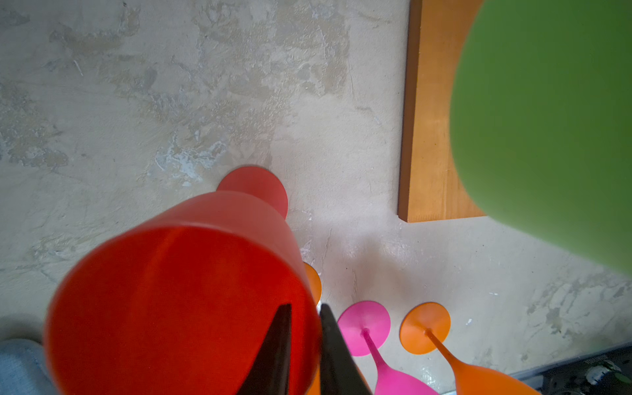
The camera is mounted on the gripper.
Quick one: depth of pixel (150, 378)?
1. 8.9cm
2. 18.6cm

1. 8.9cm

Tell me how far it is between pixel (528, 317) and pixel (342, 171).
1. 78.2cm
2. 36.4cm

2. 36.4cm

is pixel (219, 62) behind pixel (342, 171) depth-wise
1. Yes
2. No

2. No

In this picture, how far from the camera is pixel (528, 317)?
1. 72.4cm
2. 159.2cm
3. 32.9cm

3. 32.9cm

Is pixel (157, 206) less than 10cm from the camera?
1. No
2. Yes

1. No

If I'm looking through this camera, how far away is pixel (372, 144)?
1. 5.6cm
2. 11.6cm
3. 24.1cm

3. 24.1cm

